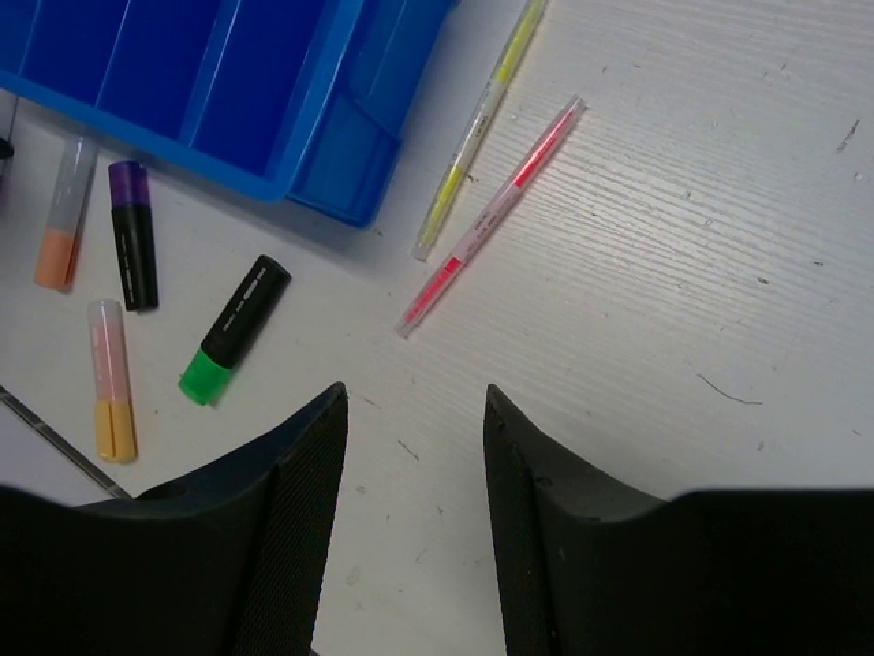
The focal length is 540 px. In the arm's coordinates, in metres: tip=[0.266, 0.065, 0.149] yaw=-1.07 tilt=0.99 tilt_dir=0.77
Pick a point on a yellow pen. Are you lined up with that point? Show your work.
Yellow pen: at (474, 133)
Spot straight below the gripper: (526, 380)
Offset right in the image ≈ -0.025 m
Offset up in the image ≈ 0.131 m
Image right, in the arm's axes = (cos(yaw), sin(yaw)) = (cos(-1.07), sin(-1.07)) = (0.480, -0.877)
Image up, in the arm's axes = (-sin(yaw), cos(yaw)) = (0.877, 0.480)
Move = offset right × image right + offset up × image up = -0.025 × (0.480, -0.877) + 0.131 × (0.877, 0.480) = (0.103, 0.085) m
New position = tip + move = (0.266, 0.065) + (0.103, 0.085) = (0.369, 0.150) m
Distance to move = √(0.103² + 0.085²) = 0.134 m
Lined up (within 0.02 m)? 0.134 ≥ 0.02, so no
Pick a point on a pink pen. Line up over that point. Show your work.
Pink pen: at (556, 133)
Spot straight below the gripper: (526, 380)
Offset right in the image ≈ 0.018 m
Offset up in the image ≈ 0.125 m
Image right, in the arm's axes = (cos(yaw), sin(yaw)) = (cos(-1.07), sin(-1.07)) = (0.480, -0.877)
Image up, in the arm's axes = (-sin(yaw), cos(yaw)) = (0.877, 0.480)
Move = offset right × image right + offset up × image up = 0.018 × (0.480, -0.877) + 0.125 × (0.877, 0.480) = (0.118, 0.044) m
New position = tip + move = (0.266, 0.065) + (0.118, 0.044) = (0.384, 0.109) m
Distance to move = √(0.118² + 0.044²) = 0.126 m
Lined up before moving (within 0.02 m)? 0.126 ≥ 0.02, so no
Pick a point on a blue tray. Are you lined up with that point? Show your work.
Blue tray: at (280, 99)
Spot straight below the gripper: (526, 380)
Offset right in the image ≈ -0.146 m
Offset up in the image ≈ 0.169 m
Image right, in the arm's axes = (cos(yaw), sin(yaw)) = (cos(-1.07), sin(-1.07)) = (0.480, -0.877)
Image up, in the arm's axes = (-sin(yaw), cos(yaw)) = (0.877, 0.480)
Move = offset right × image right + offset up × image up = -0.146 × (0.480, -0.877) + 0.169 × (0.877, 0.480) = (0.078, 0.209) m
New position = tip + move = (0.266, 0.065) + (0.078, 0.209) = (0.344, 0.274) m
Distance to move = √(0.078² + 0.209²) = 0.223 m
Lined up (within 0.02 m)? 0.223 ≥ 0.02, so no
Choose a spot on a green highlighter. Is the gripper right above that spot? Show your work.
Green highlighter: at (232, 335)
Spot straight below the gripper: (526, 380)
Offset right in the image ≈ -0.182 m
Offset up in the image ≈ 0.026 m
Image right, in the arm's axes = (cos(yaw), sin(yaw)) = (cos(-1.07), sin(-1.07)) = (0.480, -0.877)
Image up, in the arm's axes = (-sin(yaw), cos(yaw)) = (0.877, 0.480)
Move = offset right × image right + offset up × image up = -0.182 × (0.480, -0.877) + 0.026 × (0.877, 0.480) = (-0.065, 0.172) m
New position = tip + move = (0.266, 0.065) + (-0.065, 0.172) = (0.201, 0.237) m
Distance to move = √((-0.065)² + 0.172²) = 0.184 m
Lined up (within 0.02 m)? 0.184 ≥ 0.02, so no
